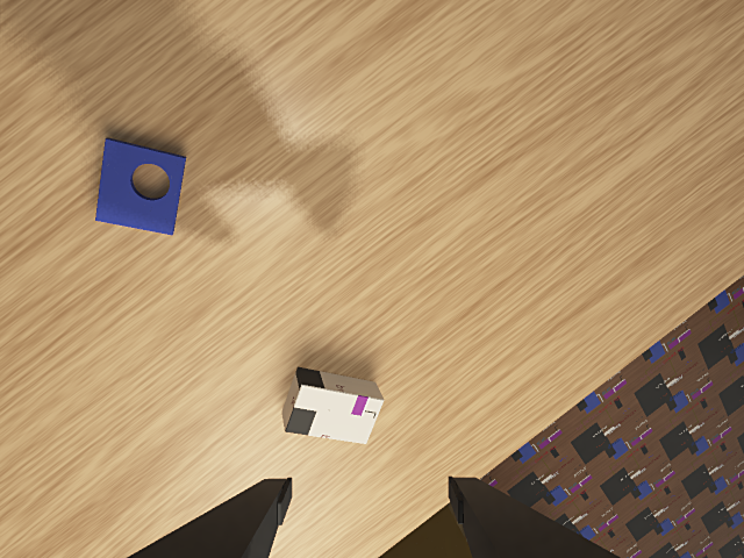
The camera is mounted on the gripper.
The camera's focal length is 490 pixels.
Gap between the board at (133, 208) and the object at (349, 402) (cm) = 17.0 centimetres
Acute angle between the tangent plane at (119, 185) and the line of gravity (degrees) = 90 degrees
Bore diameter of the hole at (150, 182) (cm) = 2.8 centimetres
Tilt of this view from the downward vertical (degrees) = 25 degrees
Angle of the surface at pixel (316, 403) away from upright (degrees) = 90 degrees
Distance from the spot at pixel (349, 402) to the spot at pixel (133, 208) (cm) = 25.5 centimetres
